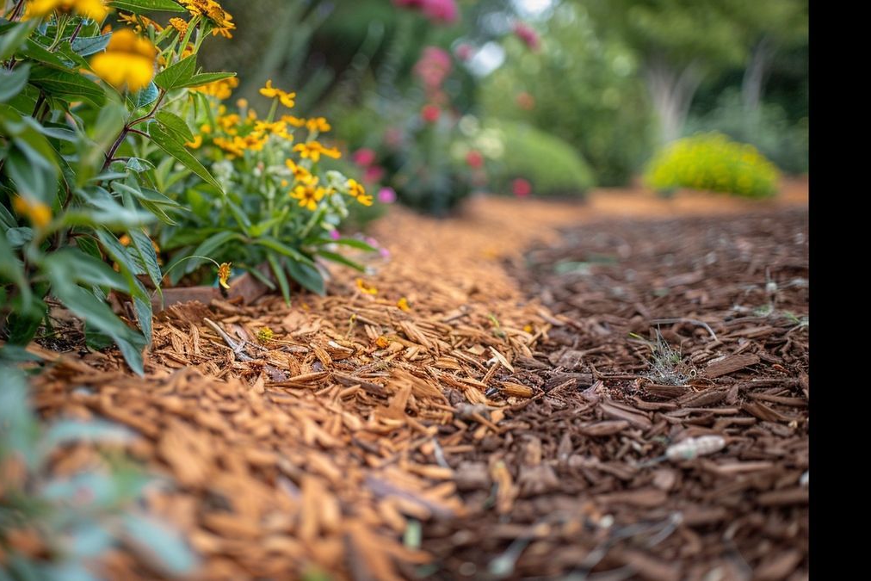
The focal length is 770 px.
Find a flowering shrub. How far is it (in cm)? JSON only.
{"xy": [255, 190], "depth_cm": 124.7}
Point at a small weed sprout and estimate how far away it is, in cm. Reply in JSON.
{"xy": [665, 363], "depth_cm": 101.6}
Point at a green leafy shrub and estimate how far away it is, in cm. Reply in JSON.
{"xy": [9, 479], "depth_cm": 57.2}
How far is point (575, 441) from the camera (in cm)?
82.8
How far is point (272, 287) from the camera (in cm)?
119.5
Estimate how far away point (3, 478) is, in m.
0.572
